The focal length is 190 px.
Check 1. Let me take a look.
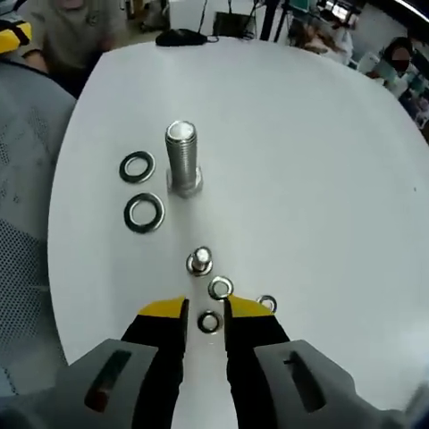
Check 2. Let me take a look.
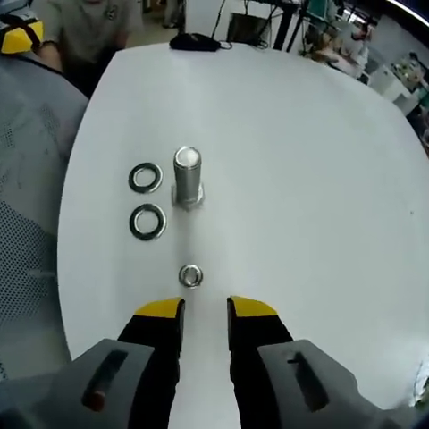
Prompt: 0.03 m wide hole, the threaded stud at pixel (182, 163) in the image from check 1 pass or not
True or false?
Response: true

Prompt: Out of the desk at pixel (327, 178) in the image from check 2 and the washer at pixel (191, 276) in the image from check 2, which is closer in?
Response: The washer.

